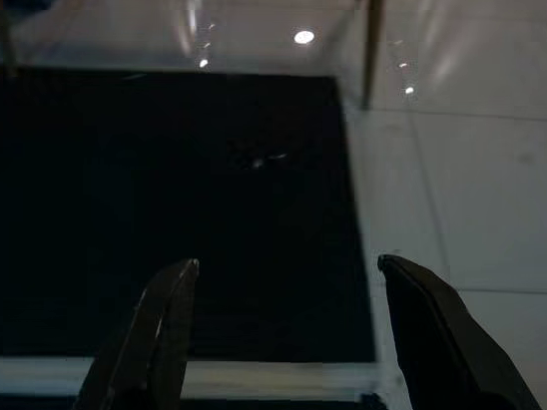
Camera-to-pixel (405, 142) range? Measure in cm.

117.0 centimeters

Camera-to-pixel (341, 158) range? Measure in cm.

111.0 centimeters

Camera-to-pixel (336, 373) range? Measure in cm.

80.0 centimeters

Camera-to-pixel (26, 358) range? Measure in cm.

79.0 centimeters

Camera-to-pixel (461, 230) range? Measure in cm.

100.6 centimeters

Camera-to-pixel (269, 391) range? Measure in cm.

77.7 centimeters

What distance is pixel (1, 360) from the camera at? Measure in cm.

78.7 centimeters

